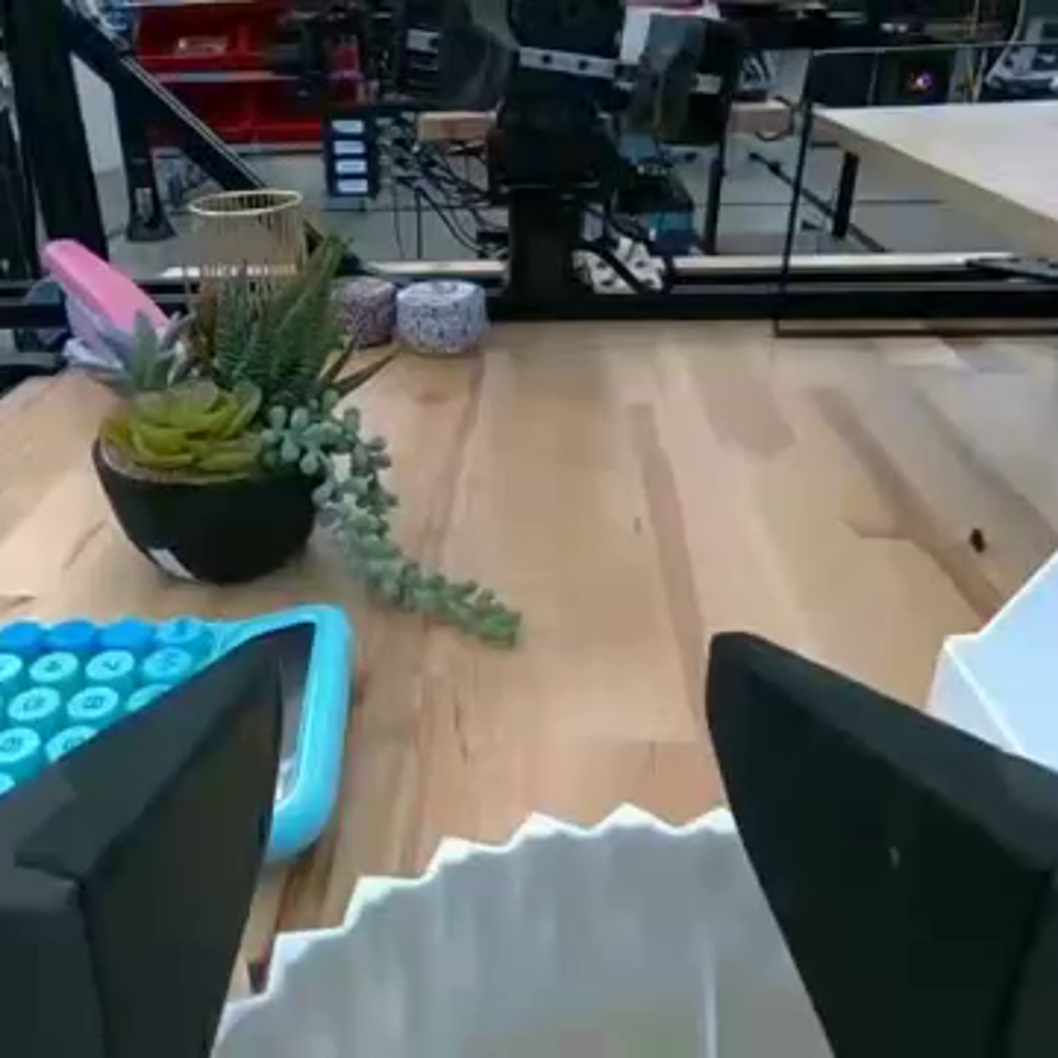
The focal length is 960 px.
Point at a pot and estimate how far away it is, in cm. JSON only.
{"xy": [216, 530], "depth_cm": 39.0}
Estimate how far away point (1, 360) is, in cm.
67.3
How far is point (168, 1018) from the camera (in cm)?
7.1
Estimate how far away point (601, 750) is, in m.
0.311
